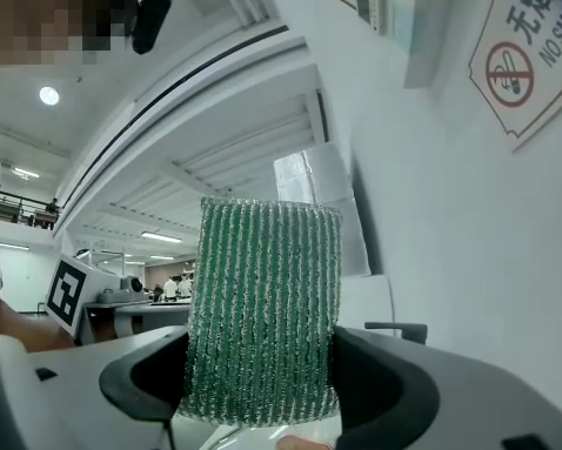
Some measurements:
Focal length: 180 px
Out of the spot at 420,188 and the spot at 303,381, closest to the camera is the spot at 303,381.
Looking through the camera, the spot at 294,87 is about 120.5 centimetres away.
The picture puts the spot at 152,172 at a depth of 183.2 centimetres.
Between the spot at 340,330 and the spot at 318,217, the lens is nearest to the spot at 340,330.
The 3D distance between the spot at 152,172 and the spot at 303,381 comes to 248.0 centimetres.
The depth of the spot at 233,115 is 137.1 centimetres.
